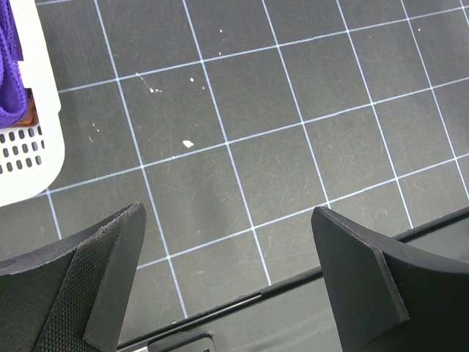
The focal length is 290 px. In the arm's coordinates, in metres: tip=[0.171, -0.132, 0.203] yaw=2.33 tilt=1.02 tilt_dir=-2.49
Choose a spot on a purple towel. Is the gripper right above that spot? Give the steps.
Purple towel: pixel (13, 99)
Where the gripper would land: (203, 215)
Offset right in the picture ≈ -0.170 m
Offset up in the picture ≈ 0.100 m
Picture right, in the arm's axes = (cos(yaw), sin(yaw)) = (cos(2.33), sin(2.33)) = (-0.688, 0.725)
Picture up, in the arm's axes = (-sin(yaw), cos(yaw)) = (-0.725, -0.688)
Move = offset right · picture right + offset up · picture up = -0.170 · (-0.688, 0.725) + 0.100 · (-0.725, -0.688) = (0.044, -0.192) m
Goal = tip + move = (0.171, -0.132) + (0.044, -0.192) = (0.215, -0.324) m
Length of the move = √(0.044² + (-0.192)²) = 0.197 m
Lined up (within 0.02 m)? 0.197 ≥ 0.02, so no
